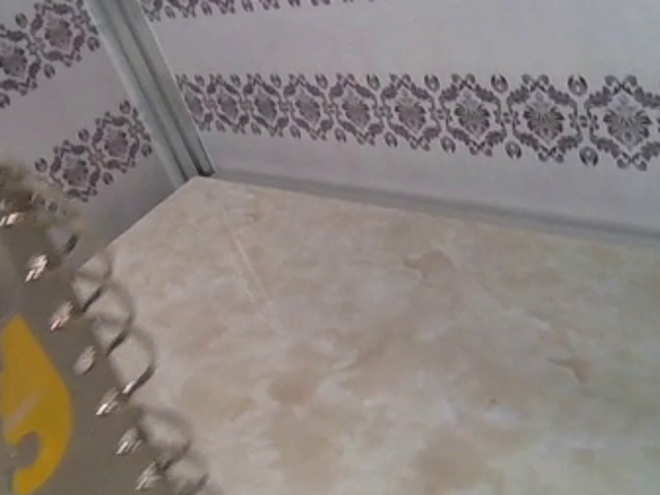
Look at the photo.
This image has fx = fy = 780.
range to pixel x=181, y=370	58.7 cm
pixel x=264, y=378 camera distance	54.7 cm
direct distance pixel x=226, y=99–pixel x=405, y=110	23.4 cm
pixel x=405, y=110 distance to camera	65.6 cm
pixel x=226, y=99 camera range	81.0 cm
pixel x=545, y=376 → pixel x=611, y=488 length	8.7 cm
